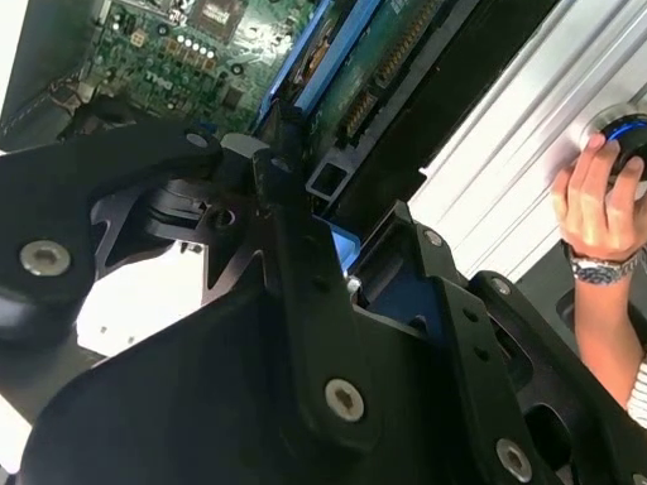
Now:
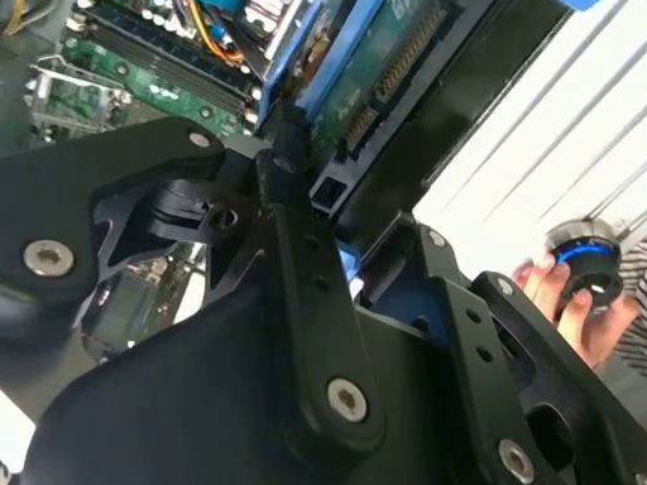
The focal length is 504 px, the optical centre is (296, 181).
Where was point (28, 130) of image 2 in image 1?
[91, 23]
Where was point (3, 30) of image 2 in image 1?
out of view
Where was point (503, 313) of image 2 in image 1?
on the gripper
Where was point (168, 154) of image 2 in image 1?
on the gripper
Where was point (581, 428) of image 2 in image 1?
on the gripper
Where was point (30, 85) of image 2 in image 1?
out of view
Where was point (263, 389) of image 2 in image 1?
on the gripper
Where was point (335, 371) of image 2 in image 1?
on the gripper
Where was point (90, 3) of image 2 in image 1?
out of view
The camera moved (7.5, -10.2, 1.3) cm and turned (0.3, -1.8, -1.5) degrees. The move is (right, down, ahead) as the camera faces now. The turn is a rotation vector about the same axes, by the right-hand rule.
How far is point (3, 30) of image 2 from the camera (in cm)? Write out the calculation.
Match in image 1: out of view, so can't triangulate
Depth by eye ≈ 38.4 cm
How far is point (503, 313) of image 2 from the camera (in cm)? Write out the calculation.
Match in image 1: it moves with the camera, so can't triangulate
Depth by eye ≈ 11.1 cm
